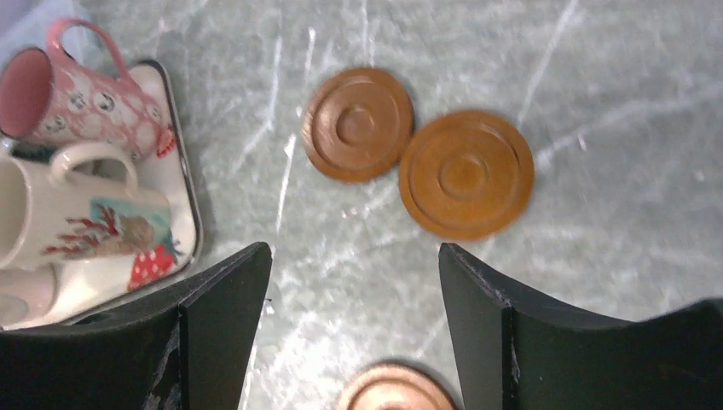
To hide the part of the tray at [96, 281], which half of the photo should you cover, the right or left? left
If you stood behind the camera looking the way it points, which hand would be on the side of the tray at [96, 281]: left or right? left
